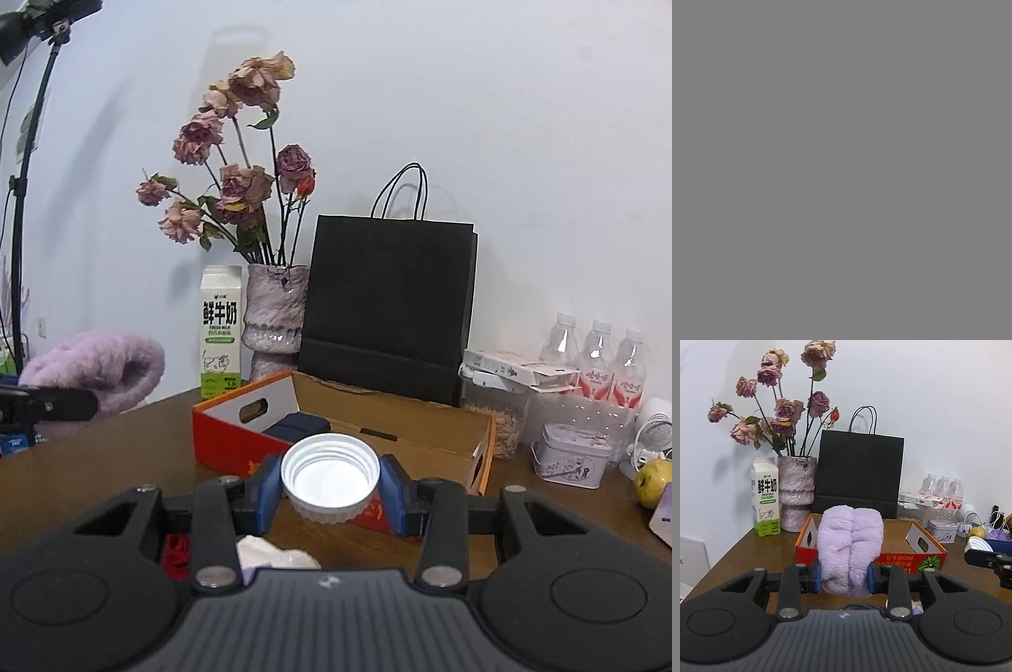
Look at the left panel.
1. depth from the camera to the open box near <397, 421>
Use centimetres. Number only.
55.3
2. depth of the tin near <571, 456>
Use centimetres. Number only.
43.3
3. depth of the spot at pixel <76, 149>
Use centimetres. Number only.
107.4
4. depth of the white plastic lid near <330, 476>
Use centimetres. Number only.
13.1
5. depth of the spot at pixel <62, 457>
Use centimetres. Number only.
38.6
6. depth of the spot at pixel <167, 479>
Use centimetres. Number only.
38.6
